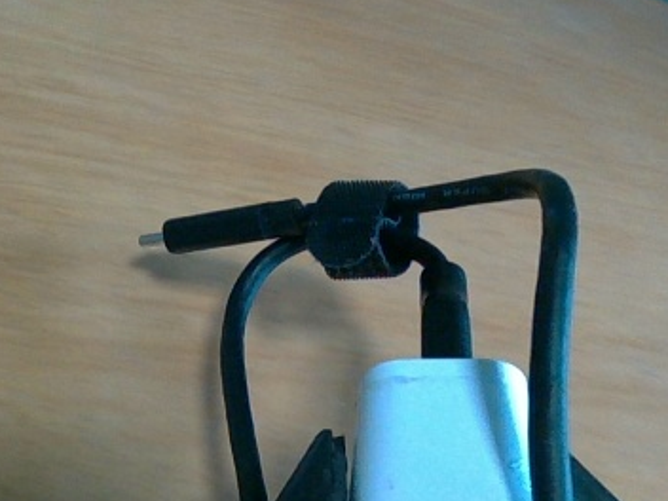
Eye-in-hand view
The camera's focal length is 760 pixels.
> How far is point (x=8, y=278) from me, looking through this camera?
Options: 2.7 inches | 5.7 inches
5.7 inches
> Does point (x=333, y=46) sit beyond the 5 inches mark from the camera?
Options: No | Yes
Yes
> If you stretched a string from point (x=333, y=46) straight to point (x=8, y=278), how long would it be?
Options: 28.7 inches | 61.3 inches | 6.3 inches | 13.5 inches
6.3 inches
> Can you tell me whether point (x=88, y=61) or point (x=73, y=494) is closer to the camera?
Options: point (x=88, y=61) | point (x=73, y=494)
point (x=73, y=494)
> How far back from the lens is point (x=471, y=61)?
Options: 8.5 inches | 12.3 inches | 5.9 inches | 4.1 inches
12.3 inches
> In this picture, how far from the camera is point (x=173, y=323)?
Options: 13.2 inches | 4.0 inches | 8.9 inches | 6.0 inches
6.0 inches
